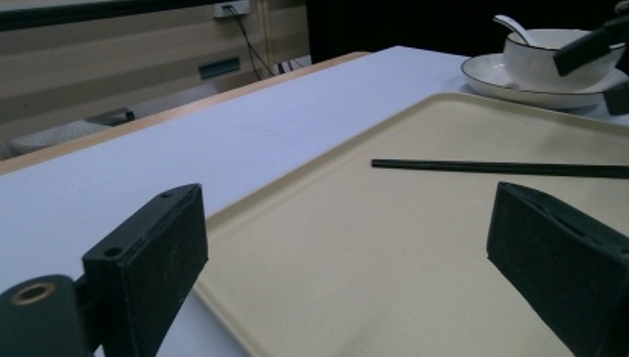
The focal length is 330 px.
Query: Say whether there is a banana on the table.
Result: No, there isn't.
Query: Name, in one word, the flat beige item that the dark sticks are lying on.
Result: Tray
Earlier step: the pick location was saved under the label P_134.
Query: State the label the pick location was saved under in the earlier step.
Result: The pick location was saved under the label P_134.
Query: Does the camera see the tray seen at [369, 287] at a greater distance than the chopsticks seen at [505, 169]?
Result: No.
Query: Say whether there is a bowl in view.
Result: Yes, there is.
